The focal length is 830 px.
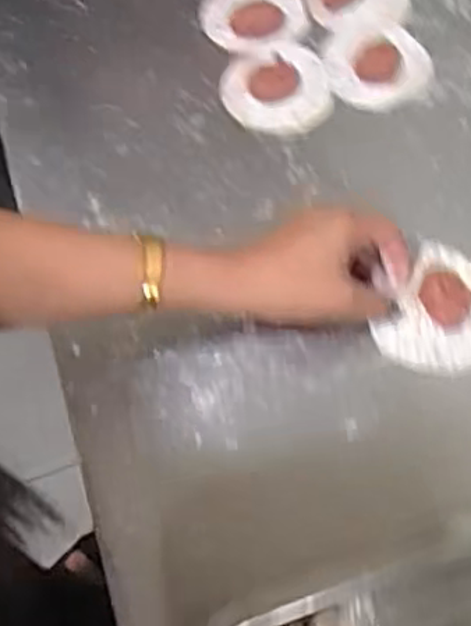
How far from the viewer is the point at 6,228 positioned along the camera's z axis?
16.82 inches

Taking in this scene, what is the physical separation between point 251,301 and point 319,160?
16.3 cm

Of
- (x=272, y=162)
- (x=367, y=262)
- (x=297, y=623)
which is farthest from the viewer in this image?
(x=272, y=162)

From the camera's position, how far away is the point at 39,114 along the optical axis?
2.098ft

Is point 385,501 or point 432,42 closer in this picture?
point 385,501

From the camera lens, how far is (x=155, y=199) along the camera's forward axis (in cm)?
60.2

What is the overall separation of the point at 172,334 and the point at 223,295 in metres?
0.087

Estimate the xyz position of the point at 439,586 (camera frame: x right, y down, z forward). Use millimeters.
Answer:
(113, 149, 483)

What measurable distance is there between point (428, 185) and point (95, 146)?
250 millimetres

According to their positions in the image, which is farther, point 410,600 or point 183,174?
point 183,174

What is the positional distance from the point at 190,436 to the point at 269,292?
0.114 m

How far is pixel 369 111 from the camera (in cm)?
61.6

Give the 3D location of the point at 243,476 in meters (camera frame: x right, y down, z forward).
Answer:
(0.005, 0.098, 0.530)

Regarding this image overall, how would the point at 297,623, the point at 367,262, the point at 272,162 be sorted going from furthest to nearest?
the point at 272,162 > the point at 367,262 > the point at 297,623

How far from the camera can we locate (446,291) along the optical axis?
1.741 ft

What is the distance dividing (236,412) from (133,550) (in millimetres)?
100

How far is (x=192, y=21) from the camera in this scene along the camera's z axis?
665 mm

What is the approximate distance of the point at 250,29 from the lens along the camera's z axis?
0.658 metres

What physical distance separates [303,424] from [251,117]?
0.235 metres

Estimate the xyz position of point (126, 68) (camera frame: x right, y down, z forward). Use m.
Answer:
(-0.088, -0.196, 0.650)

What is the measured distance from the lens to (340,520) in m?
0.501

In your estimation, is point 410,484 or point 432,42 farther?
point 432,42

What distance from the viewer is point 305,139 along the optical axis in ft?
1.999
